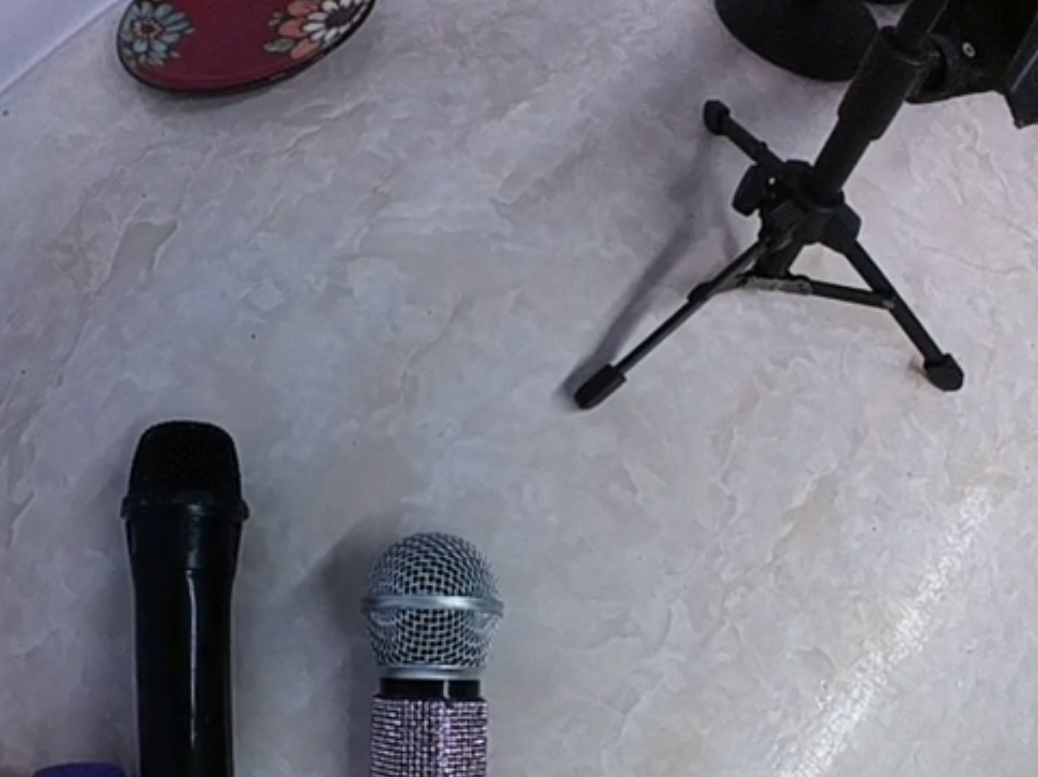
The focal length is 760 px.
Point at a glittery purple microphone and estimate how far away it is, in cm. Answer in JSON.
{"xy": [433, 605], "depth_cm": 24.6}
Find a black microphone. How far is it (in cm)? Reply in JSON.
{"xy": [186, 513], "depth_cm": 26.4}
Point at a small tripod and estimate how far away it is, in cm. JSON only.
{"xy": [797, 201], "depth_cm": 26.8}
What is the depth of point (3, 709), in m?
0.29
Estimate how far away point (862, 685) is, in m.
0.28
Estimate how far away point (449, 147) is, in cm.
36.1
